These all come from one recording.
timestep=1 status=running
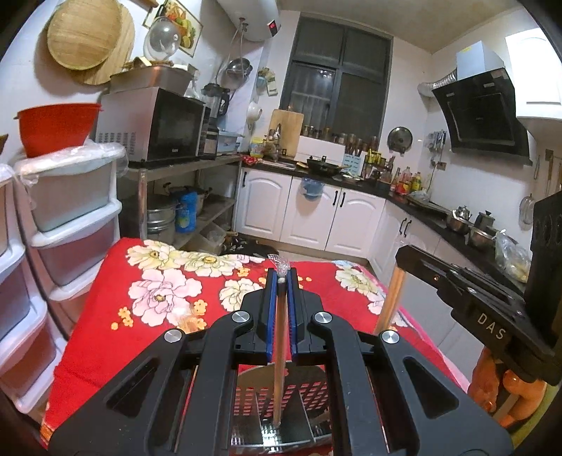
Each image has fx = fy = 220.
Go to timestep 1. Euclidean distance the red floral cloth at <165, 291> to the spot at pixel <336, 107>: 235.4cm.
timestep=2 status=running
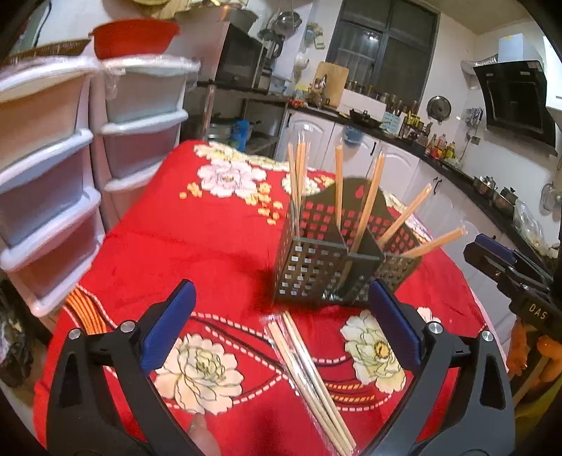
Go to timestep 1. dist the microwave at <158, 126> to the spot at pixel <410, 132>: 231.2cm.
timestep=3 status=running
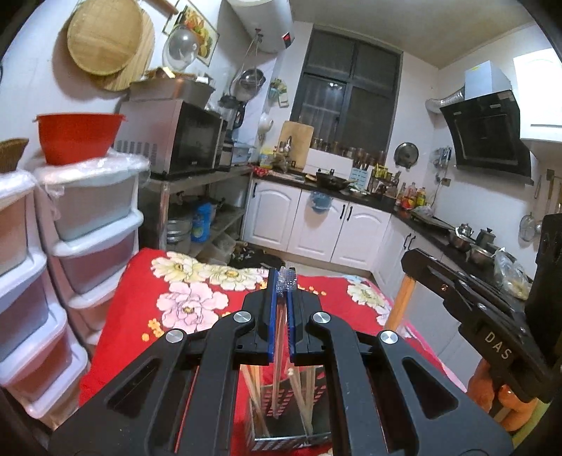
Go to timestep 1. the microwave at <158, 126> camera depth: 59.5cm.
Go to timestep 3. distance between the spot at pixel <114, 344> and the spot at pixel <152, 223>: 51.4cm.
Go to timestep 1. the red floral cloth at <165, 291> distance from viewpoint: 40.2cm.
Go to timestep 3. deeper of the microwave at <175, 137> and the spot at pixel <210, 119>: The spot at pixel <210, 119>.
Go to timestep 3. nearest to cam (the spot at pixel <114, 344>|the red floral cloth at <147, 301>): The spot at pixel <114, 344>.
